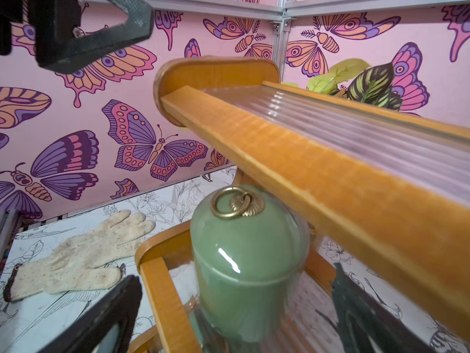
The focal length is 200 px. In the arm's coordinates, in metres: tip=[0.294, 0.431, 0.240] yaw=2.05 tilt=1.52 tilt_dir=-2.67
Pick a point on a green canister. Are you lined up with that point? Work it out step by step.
Green canister: pixel (250, 238)
Where the gripper would land if it went straight down: (236, 286)
Gap right in the image ≈ 0.007 m
Gap up in the image ≈ 0.021 m
Image right, in the arm's axes = (cos(yaw), sin(yaw)) = (cos(2.05), sin(2.05)) = (-0.461, 0.887)
Image up, in the arm's axes = (-sin(yaw), cos(yaw)) = (-0.887, -0.461)
Move = gap right × image right + gap up × image up = 0.007 × (-0.461, 0.887) + 0.021 × (-0.887, -0.461) = (-0.022, -0.003) m
New position = tip + move = (0.294, 0.431) + (-0.022, -0.003) = (0.272, 0.428) m
Length of the move = √((-0.022)² + (-0.003)²) = 0.022 m
Lined up (within 0.02 m)? 0.022 ≥ 0.02, so no
